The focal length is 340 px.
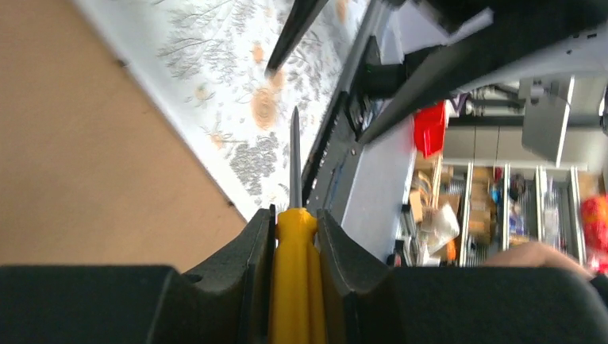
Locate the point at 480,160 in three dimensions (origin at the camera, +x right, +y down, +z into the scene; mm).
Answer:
(2205, -149, 4253)

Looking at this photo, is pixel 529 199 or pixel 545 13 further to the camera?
pixel 529 199

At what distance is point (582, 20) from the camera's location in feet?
0.415

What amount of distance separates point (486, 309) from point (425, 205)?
3629mm

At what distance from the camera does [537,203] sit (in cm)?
395.9

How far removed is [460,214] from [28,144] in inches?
176.24

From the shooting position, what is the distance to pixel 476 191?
4.194 m

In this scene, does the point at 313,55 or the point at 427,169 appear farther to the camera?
the point at 427,169

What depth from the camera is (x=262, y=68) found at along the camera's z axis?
1.112 ft

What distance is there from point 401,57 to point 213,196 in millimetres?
746

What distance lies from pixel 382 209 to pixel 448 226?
2.733 metres

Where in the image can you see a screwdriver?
[294, 157]

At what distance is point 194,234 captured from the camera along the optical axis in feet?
0.792

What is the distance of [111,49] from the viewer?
0.179 meters

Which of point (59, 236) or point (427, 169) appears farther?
point (427, 169)

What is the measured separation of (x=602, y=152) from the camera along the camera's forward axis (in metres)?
3.941

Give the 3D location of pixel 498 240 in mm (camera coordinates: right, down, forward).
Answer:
(2258, 791, 3946)

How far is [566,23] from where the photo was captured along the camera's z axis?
13.0 centimetres
